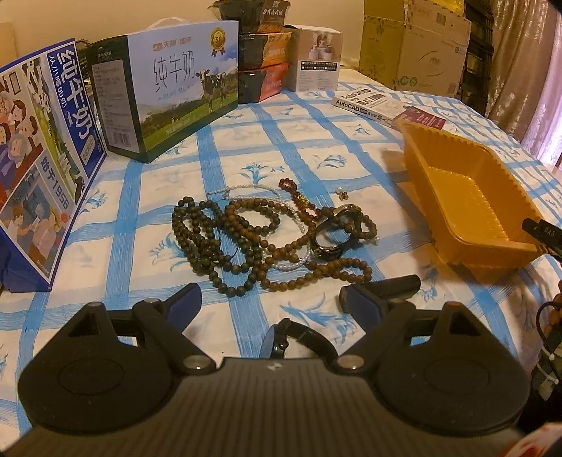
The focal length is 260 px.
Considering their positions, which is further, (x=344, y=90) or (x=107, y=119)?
(x=344, y=90)

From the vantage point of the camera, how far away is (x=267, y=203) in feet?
0.955

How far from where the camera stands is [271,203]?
291 mm

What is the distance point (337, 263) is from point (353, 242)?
0.036 metres

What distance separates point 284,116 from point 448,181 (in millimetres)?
330

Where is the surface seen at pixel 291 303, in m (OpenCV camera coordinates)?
(0.014, 0.067, 0.210)

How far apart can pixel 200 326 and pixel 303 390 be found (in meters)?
0.161

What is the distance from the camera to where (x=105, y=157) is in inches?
14.83

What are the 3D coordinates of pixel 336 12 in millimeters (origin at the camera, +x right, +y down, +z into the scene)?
(307, -1028, 946)

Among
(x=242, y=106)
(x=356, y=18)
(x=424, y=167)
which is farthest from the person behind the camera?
(x=356, y=18)

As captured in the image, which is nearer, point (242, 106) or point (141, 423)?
point (141, 423)

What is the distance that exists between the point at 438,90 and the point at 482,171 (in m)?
0.721

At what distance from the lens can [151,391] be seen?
0.045 meters

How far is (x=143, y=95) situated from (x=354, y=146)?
0.340m

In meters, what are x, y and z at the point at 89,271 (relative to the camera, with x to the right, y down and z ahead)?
(-0.191, 0.051, 0.219)

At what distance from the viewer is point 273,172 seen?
0.346 meters

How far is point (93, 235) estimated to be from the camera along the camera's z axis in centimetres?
25.4

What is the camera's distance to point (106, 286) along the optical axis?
0.686 ft

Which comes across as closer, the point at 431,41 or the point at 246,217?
the point at 246,217

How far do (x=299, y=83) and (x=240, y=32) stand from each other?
0.720 feet

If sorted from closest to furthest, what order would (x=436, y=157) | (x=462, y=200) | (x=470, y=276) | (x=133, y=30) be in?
(x=470, y=276) → (x=462, y=200) → (x=436, y=157) → (x=133, y=30)

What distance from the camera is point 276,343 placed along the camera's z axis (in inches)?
6.14

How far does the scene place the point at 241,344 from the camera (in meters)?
0.182
